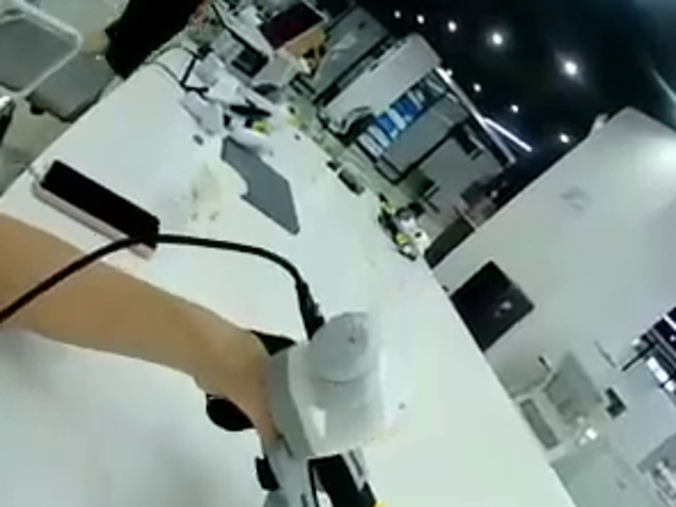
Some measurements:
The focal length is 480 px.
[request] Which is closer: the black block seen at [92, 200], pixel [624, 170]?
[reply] The black block seen at [92, 200].
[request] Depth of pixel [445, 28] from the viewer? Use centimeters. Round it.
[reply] 504 cm.
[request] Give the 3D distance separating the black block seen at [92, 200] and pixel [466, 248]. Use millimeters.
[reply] 3312 mm.
